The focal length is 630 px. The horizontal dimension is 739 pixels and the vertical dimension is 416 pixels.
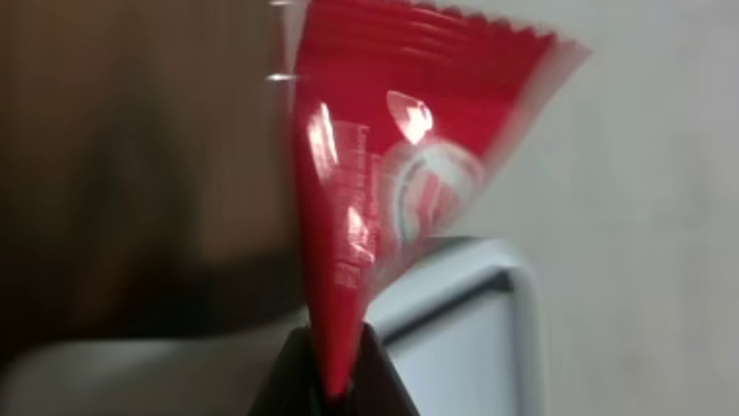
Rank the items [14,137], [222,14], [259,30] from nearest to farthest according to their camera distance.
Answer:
[14,137], [222,14], [259,30]

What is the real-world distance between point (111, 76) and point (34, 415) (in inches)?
3.29

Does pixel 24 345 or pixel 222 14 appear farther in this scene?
pixel 222 14

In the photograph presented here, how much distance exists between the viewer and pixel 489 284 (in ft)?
0.562

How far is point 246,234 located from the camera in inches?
8.77

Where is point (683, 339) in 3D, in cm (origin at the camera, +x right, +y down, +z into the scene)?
(10.6, 4.4, 22.8)

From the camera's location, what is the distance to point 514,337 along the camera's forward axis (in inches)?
7.24

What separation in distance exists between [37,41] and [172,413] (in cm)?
8.7

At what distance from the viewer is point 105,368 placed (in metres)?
0.115

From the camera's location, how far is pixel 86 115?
149mm

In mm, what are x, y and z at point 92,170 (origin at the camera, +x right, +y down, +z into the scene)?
(-69, -9, 152)

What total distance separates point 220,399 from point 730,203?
18.3cm

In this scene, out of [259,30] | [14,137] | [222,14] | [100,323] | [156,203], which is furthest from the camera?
[259,30]

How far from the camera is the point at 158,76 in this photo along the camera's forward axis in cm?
17.7

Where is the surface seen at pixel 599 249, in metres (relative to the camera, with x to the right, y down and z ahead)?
(0.081, 0.014, 0.232)

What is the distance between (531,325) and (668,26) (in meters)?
0.115

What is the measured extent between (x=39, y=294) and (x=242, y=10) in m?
0.128

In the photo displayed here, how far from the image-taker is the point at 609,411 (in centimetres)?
23.9

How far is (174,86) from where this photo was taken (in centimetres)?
18.3

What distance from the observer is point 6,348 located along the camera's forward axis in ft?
0.422

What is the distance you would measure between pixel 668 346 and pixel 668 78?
9.2 centimetres

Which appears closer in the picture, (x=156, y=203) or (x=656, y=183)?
(x=156, y=203)

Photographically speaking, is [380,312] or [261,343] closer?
[261,343]
